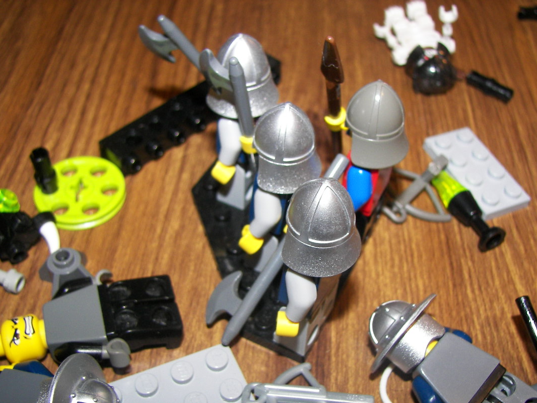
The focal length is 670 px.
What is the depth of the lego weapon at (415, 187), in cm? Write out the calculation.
Edge pixels: (384, 213), (449, 214)
True span ≈ 1.8 cm
Apparent span = √((449 - 384)² + (214 - 213)²) = 65 px
Depth = focal length × true span / apparent span = 670 × 1.8 / 65 = 18.6 cm
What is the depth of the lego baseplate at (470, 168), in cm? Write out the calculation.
Edge pixels: (441, 133), (510, 211)
True span ≈ 3.1 cm
Apparent span = √((510 - 441)² + (211 - 133)²) = 104 px
Depth = focal length × true span / apparent span = 670 × 3.1 / 104 = 20.0 cm
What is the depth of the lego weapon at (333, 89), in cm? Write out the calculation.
Edge pixels: (330, 36), (338, 153)
True span ≈ 2.8 cm
Apparent span = √((338 - 330)² + (153 - 36)²) = 117 px
Depth = focal length × true span / apparent span = 670 × 2.8 / 117 = 16.0 cm
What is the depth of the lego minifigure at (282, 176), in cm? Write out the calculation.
Edge pixels: (279, 104), (259, 250)
True span ≈ 3.4 cm
Apparent span = √((279 - 259)² + (250 - 104)²) = 147 px
Depth = focal length × true span / apparent span = 670 × 3.4 / 147 = 15.5 cm
